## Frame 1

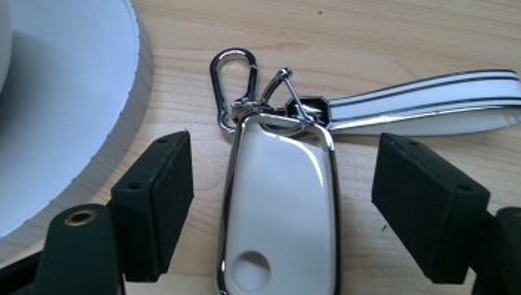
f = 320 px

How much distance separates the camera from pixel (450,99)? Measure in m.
0.117 m
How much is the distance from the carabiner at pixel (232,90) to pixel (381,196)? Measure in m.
0.082 m
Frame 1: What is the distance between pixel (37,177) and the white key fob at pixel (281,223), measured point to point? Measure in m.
0.092 m
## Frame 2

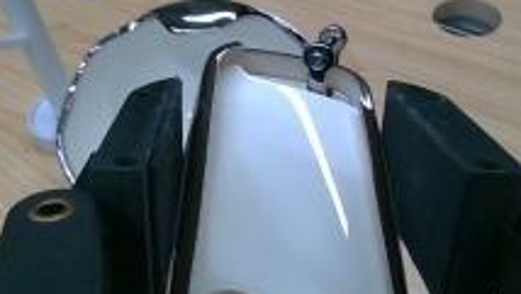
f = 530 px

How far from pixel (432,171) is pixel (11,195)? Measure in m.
0.320 m
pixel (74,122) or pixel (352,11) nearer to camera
pixel (74,122)
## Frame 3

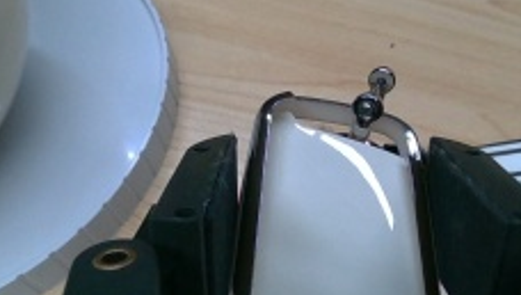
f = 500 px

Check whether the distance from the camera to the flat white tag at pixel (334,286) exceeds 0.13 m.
no
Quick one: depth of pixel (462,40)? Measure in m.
0.200 m
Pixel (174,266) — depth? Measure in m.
0.074 m
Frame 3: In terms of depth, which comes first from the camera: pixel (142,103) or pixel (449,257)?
pixel (449,257)
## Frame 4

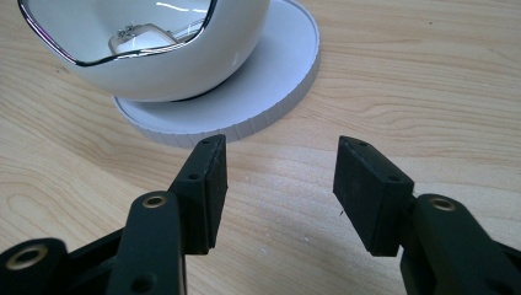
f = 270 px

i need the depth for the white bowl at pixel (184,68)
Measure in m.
0.136 m
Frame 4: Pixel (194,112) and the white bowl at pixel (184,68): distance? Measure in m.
0.047 m
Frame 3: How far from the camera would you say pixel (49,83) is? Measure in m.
0.183 m
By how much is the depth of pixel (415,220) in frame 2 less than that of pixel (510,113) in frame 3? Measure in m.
0.091 m
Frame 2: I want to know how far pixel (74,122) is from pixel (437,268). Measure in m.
0.214 m
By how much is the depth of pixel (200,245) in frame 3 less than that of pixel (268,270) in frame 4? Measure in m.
0.059 m
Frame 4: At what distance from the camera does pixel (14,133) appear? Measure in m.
0.221 m
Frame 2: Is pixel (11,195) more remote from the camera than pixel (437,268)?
yes
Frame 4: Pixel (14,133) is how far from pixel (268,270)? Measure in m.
0.238 m
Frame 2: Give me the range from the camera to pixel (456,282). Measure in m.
0.079 m
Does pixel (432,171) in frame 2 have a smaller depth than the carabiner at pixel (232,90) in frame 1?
yes
